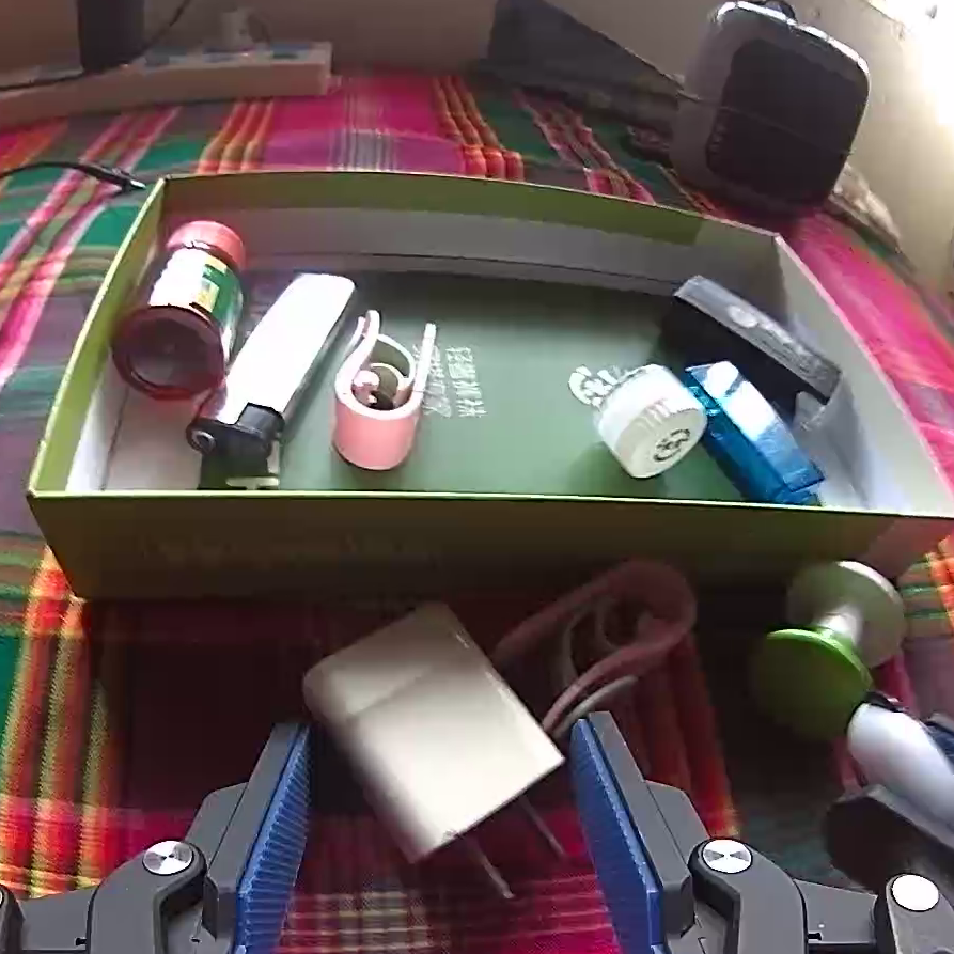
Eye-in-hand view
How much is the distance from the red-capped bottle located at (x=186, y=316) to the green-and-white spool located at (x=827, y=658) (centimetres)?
17.0 centimetres
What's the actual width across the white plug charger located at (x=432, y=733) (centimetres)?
3.2 centimetres
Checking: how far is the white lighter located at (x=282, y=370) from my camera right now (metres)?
0.166 metres
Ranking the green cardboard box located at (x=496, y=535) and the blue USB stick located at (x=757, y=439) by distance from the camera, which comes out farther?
the blue USB stick
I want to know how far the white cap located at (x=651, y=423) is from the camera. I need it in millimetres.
159 millimetres
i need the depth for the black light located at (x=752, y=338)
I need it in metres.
0.196 metres
